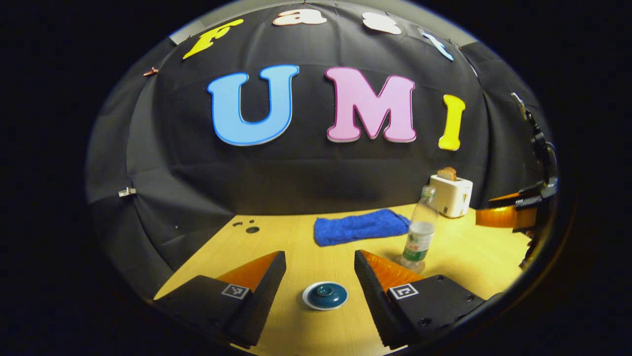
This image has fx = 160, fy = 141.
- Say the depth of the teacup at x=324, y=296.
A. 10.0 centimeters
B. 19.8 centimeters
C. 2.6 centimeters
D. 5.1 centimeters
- B.
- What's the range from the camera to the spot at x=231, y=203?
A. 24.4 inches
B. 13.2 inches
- A.
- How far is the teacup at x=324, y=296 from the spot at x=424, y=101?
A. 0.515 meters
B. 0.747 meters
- B.
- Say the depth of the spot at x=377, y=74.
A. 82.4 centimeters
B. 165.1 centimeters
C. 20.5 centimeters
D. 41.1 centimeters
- D.
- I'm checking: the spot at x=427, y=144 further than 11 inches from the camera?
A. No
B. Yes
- B.
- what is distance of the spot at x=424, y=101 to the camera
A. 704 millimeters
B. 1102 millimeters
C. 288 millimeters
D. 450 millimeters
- D.
